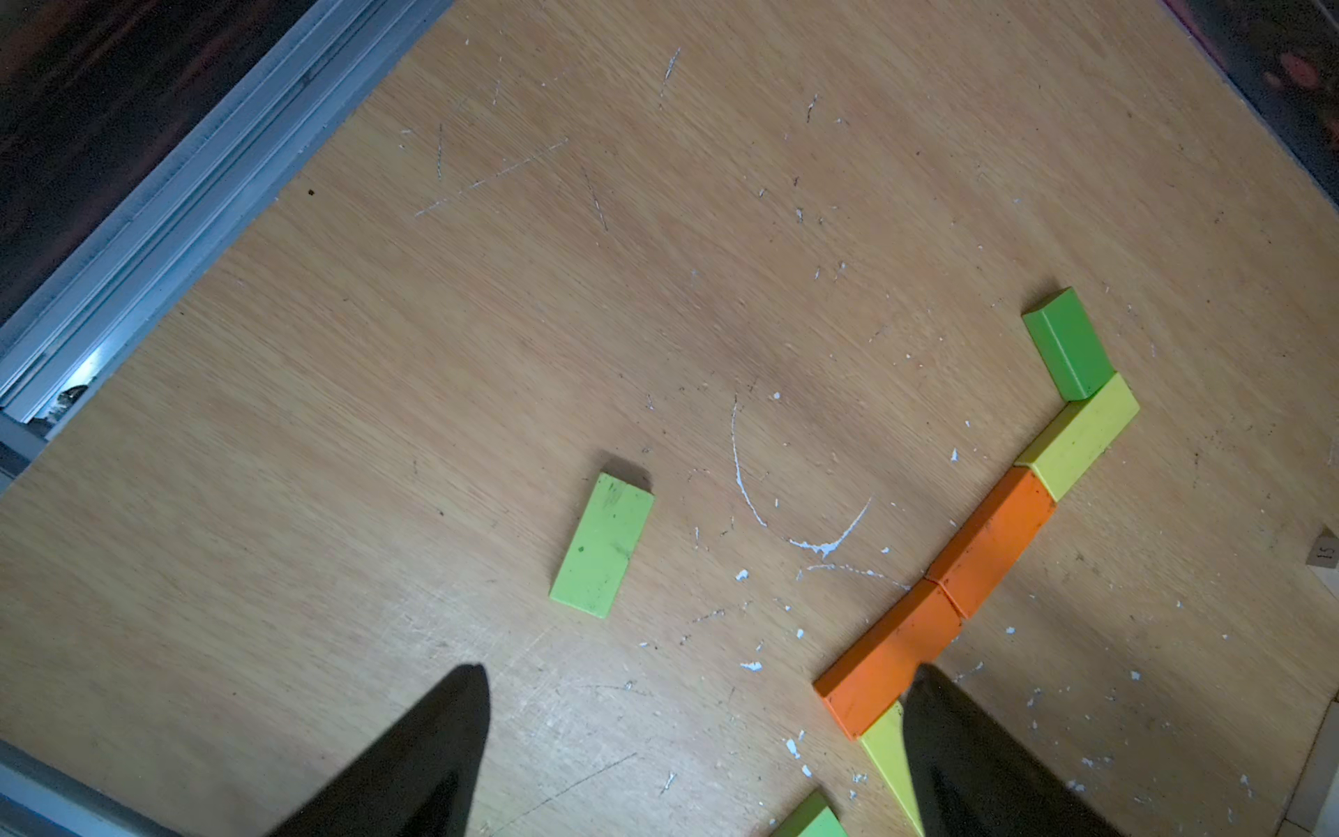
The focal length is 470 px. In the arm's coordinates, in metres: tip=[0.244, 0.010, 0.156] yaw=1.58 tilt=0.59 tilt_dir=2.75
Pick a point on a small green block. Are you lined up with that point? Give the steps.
Small green block: pixel (616, 513)
Where the gripper would land: (613, 553)
Gap right in the image ≈ 0.001 m
Gap up in the image ≈ 0.018 m
Image right, in the arm's axes = (cos(yaw), sin(yaw)) = (cos(1.58), sin(1.58)) = (-0.009, 1.000)
Image up, in the arm's axes = (-sin(yaw), cos(yaw)) = (-1.000, -0.009)
Move = gap right · image right + gap up · image up = 0.001 · (-0.009, 1.000) + 0.018 · (-1.000, -0.009) = (-0.018, 0.001) m
New position = tip + move = (0.244, 0.010) + (-0.018, 0.001) = (0.226, 0.011) m
Length of the move = √((-0.018)² + 0.001²) = 0.018 m
Lined up (within 0.02 m)? 0.018 < 0.02, so yes
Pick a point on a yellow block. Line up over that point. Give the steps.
Yellow block: pixel (1090, 423)
Where the gripper would land: (613, 553)
Gap right in the image ≈ 0.298 m
Gap up in the image ≈ 0.062 m
Image right, in the arm's axes = (cos(yaw), sin(yaw)) = (cos(1.58), sin(1.58)) = (-0.009, 1.000)
Image up, in the arm's axes = (-sin(yaw), cos(yaw)) = (-1.000, -0.009)
Move = gap right · image right + gap up · image up = 0.298 · (-0.009, 1.000) + 0.062 · (-1.000, -0.009) = (-0.065, 0.297) m
New position = tip + move = (0.244, 0.010) + (-0.065, 0.297) = (0.179, 0.307) m
Length of the move = √((-0.065)² + 0.297²) = 0.304 m
Already lined up (within 0.02 m)? 0.304 ≥ 0.02, so no
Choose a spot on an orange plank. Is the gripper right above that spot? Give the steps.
Orange plank: pixel (867, 678)
Where the gripper would land: (613, 553)
Gap right in the image ≈ 0.138 m
Gap up in the image ≈ -0.070 m
Image right, in the arm's axes = (cos(yaw), sin(yaw)) = (cos(1.58), sin(1.58)) = (-0.009, 1.000)
Image up, in the arm's axes = (-sin(yaw), cos(yaw)) = (-1.000, -0.009)
Move = gap right · image right + gap up · image up = 0.138 · (-0.009, 1.000) + (-0.070) · (-1.000, -0.009) = (0.069, 0.139) m
New position = tip + move = (0.244, 0.010) + (0.069, 0.139) = (0.313, 0.149) m
Length of the move = √(0.069² + 0.139²) = 0.155 m
Lined up (within 0.02 m)? 0.155 ≥ 0.02, so no
